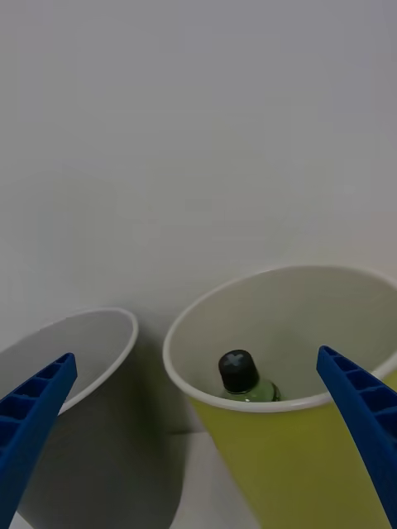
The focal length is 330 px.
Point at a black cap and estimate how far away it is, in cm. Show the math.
Position in the image: (239, 369)
Opposite edges: (231, 350), (245, 391)
Size in the image = √((245 − 231)² + (391 − 350)²) = 43 px
Physical size ≈ 3.5 cm
Depth = focal length × physical size ÷ size in the image = 330 × 3.5 ÷ 43 = 26.9 cm
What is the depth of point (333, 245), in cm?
34.8
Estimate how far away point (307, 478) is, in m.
0.227
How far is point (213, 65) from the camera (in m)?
0.304
